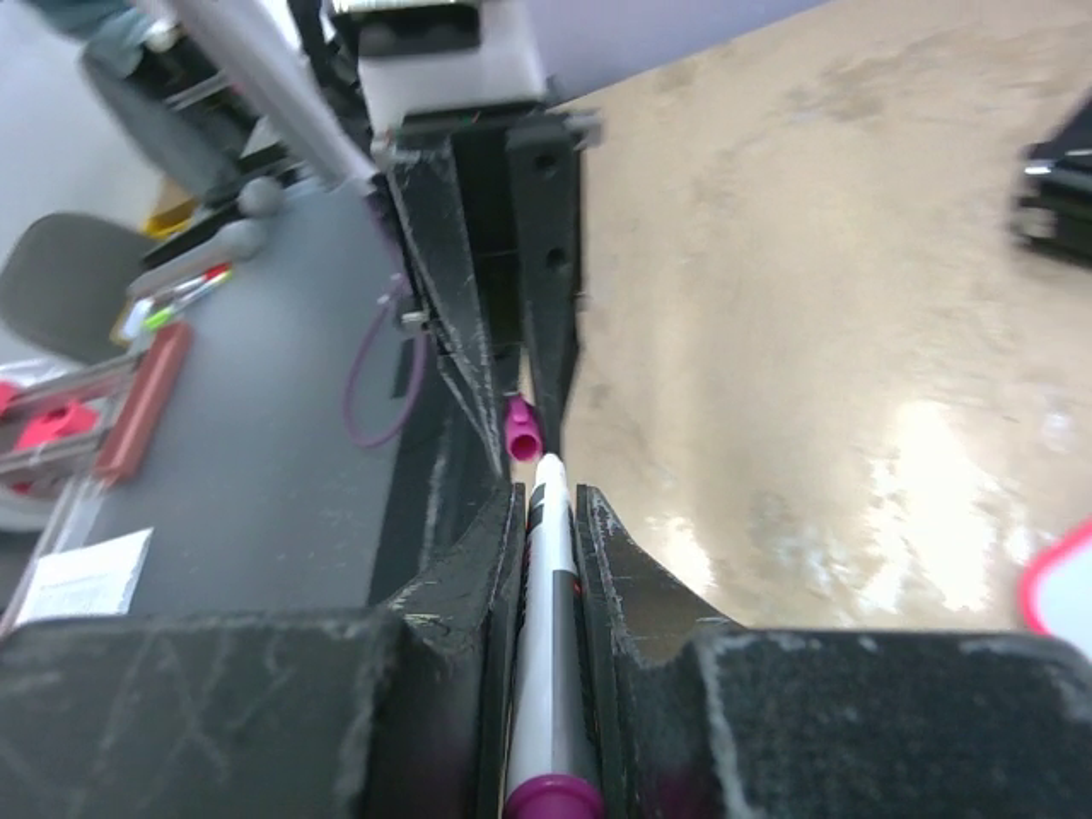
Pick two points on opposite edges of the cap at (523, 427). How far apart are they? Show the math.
Real size ≈ 2.2 cm
Endpoints: (523, 398), (523, 461)
Size in the image = 461 - 398 = 63 px
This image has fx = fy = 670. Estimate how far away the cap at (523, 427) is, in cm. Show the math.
Depth = focal length × real size / size in the image = 670 × 2.2 / 63 = 23.4 cm
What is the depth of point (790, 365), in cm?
46.0
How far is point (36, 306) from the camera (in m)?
1.228
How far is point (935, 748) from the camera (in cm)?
3.2
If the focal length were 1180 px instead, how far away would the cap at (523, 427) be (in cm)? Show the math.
Depth = focal length × real size / size in the image = 1180 × 2.2 / 63 = 41.2 cm
